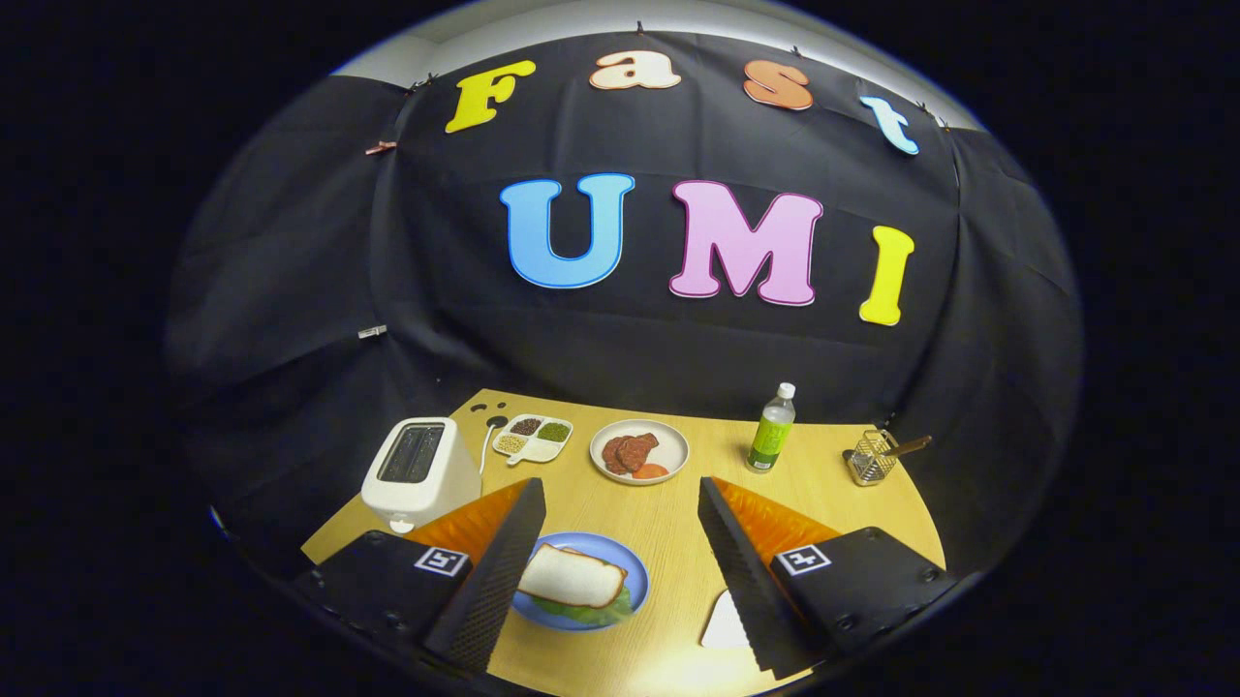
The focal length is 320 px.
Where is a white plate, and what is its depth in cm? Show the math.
Pixel: (669, 453)
Opposite edges: (590, 452), (689, 452)
Span in pixels = 689 - 590 = 99 px
Physical span ≈ 20.1 cm
Depth = focal length · physical span / span in pixels = 320 · 20.1 / 99 = 65.0 cm
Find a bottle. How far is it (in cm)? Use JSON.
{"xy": [777, 412], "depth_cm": 51.7}
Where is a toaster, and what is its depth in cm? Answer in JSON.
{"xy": [423, 477], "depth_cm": 31.4}
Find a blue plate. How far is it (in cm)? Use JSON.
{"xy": [596, 545], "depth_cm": 38.7}
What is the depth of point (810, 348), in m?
0.697
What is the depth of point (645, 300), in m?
0.716
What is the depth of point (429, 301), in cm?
81.4
